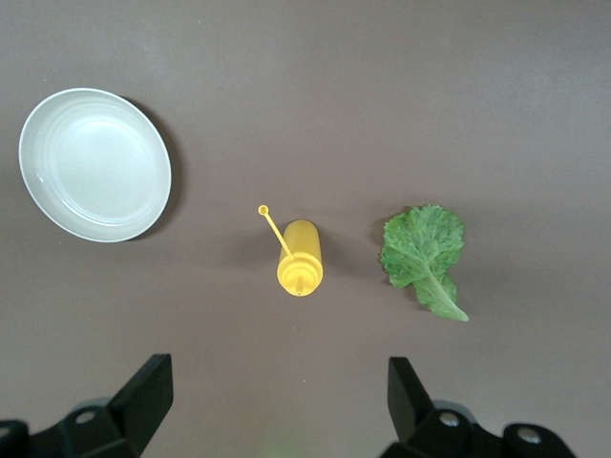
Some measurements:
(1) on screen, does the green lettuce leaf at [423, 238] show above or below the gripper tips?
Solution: above
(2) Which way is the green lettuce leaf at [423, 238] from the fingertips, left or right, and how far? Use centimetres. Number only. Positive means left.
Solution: -16.9
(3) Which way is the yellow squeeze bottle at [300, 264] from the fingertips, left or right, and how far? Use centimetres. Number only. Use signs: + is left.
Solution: -0.5
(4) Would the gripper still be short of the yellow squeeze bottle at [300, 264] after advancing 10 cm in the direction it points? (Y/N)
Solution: Y
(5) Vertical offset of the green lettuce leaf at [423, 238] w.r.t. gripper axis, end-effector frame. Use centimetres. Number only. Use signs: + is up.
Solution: 1.1
